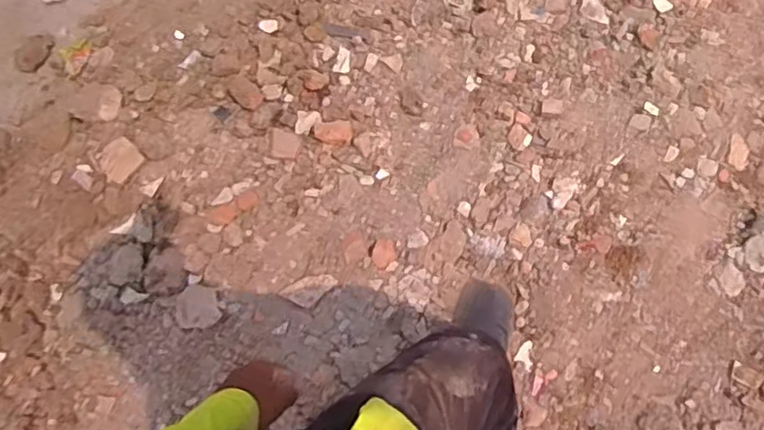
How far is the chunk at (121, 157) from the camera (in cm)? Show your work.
Endpoints: (104, 176), (135, 145)
Real size ≈ 10.7 cm
Apparent size = sqrt((135 - 104)^2 + (176 - 145)^2) = 44 px
Focal length ≈ 620 px
Distance from the camera = focal length * real size / apparent size = 620 * 10.7 / 44 = 150.8 cm
